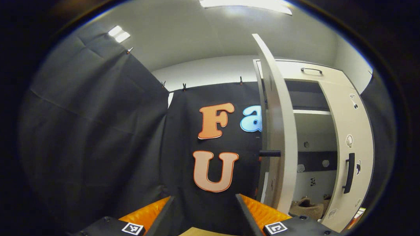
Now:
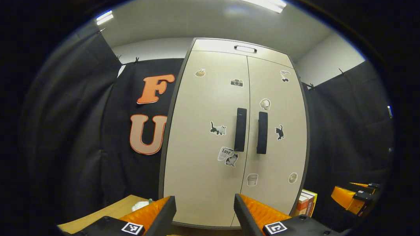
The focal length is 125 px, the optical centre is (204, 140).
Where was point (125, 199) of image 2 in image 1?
[186, 232]
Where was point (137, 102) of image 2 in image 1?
[199, 136]
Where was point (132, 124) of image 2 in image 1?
[196, 162]
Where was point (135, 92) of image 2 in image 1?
[193, 125]
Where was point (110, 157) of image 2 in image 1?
[172, 194]
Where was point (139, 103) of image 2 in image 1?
[200, 138]
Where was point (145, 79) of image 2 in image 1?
[201, 109]
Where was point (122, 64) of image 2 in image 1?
[169, 92]
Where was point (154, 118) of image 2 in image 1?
[221, 155]
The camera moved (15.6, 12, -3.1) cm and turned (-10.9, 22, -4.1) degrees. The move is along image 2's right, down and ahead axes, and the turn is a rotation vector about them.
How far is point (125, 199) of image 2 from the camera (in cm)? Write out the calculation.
Same point in image 1: (186, 232)
Lens distortion: too large to triangulate
Depth by eye ~ 66.4 cm
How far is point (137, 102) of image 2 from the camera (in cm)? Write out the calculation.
Same point in image 1: (199, 136)
Lens distortion: too large to triangulate
Depth by eye ~ 85.5 cm
